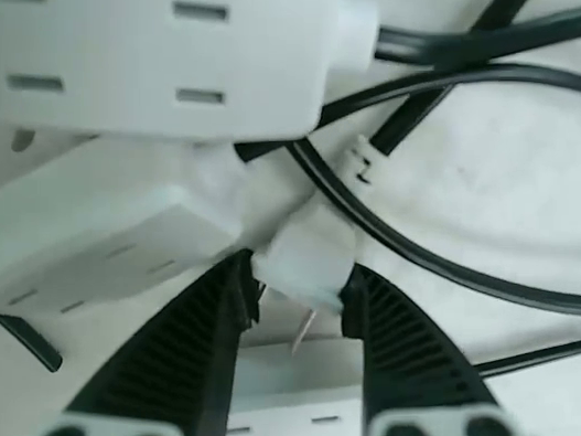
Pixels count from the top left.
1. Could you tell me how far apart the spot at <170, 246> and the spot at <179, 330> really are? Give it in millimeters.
I get 18 millimeters.
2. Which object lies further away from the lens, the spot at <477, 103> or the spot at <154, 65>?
The farther one is the spot at <477, 103>.
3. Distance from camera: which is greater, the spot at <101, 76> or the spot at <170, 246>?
The spot at <170, 246> is further away.
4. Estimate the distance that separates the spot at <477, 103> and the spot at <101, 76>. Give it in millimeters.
Looks like 70 millimeters.
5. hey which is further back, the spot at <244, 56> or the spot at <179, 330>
The spot at <179, 330> is further away.
